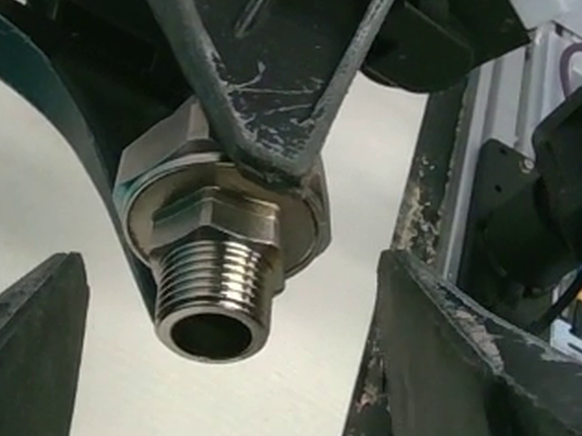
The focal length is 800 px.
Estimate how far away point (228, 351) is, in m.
0.138
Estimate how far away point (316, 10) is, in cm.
16.3
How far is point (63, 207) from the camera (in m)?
0.451
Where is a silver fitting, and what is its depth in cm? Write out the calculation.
Location: (224, 235)
Edges: (115, 188), (284, 280)
Apparent span = sqrt((284 - 115)^2 + (280 - 188)^2) = 192 px
Real span ≈ 3.5 cm
Distance = focal length * real span / apparent span = 800 * 3.5 / 192 = 14.6 cm
